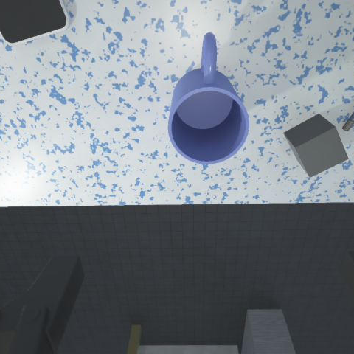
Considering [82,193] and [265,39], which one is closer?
[265,39]

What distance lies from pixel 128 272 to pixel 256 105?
1.57 m

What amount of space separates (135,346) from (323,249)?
1283mm

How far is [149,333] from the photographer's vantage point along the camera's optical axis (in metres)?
2.01

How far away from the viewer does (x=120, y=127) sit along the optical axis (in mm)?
343

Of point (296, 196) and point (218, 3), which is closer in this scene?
point (218, 3)

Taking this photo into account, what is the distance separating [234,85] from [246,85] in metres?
0.01

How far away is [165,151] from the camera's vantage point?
35.7cm

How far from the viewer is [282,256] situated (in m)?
1.61

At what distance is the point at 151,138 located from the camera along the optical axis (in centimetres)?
34.9

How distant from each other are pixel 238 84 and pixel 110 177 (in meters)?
0.19

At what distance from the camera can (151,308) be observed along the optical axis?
187.6 cm

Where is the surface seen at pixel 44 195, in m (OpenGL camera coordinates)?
(-0.179, -0.025, -0.396)

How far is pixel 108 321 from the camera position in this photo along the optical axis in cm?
195.8

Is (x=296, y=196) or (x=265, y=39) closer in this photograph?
(x=265, y=39)

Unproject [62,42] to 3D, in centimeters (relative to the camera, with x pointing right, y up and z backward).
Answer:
(-11.7, 13.8, -29.9)

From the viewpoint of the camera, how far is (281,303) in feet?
5.97
